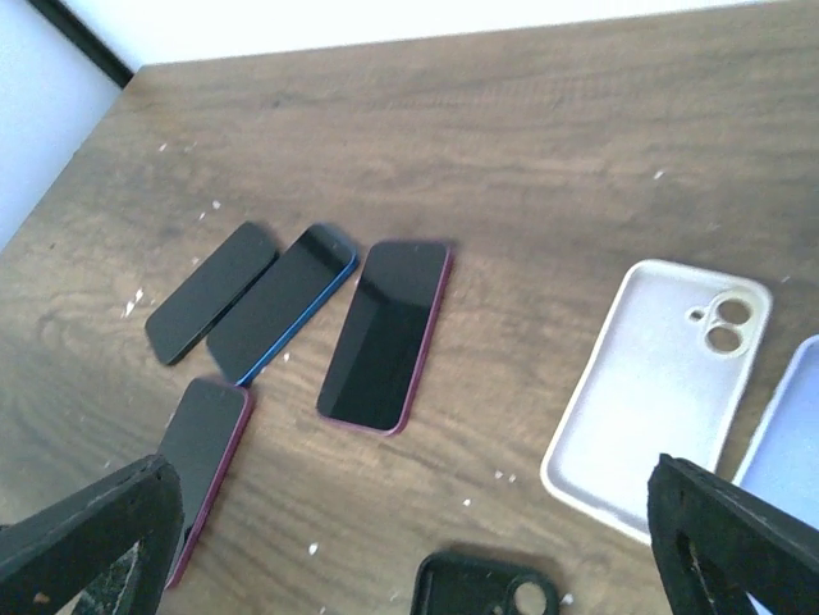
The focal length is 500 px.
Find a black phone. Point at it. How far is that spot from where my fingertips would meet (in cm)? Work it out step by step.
Where the fingertips would meet: pixel (415, 488), depth ~ 9.5 cm
Black phone: pixel (211, 291), depth ~ 45.8 cm
Ahead = object depth - fingertip depth = 45.8 - 9.5 = 36.3 cm
Right of the fingertips ~ -18.1 cm
Down from the fingertips ~ -4.9 cm
Total distance = sqrt(ahead**2 + right**2 + down**2) = sqrt(36.3**2 + (-18.1)**2 + (-4.9)**2) = 40.9 cm
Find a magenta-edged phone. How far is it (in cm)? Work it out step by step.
Pixel: (385, 335)
Opposite edges: (357, 426), (414, 241)
Apparent span = sqrt((414 - 357)**2 + (426 - 241)**2) = 194 px
Physical span ~ 14.5 cm
Distance = focal length * physical span / apparent span = 500 * 14.5 / 194 = 37.4 cm
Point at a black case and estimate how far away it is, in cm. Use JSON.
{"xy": [486, 596], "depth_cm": 26.3}
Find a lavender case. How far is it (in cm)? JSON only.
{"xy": [794, 422], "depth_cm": 24.3}
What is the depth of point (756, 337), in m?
0.264
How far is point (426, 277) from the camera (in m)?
0.366
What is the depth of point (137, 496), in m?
0.080
